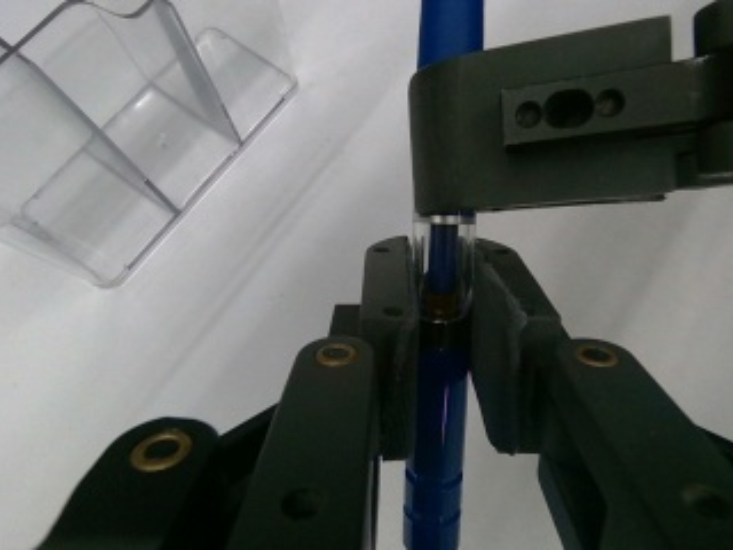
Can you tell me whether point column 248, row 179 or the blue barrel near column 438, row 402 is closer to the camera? the blue barrel near column 438, row 402
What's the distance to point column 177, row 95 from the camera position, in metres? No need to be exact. 0.17 metres
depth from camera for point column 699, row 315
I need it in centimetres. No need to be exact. 20 centimetres
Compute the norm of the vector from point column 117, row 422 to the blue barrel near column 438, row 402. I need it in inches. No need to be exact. 6 inches
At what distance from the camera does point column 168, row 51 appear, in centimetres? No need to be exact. 16 centimetres
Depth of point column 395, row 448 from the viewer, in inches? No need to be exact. 3 inches
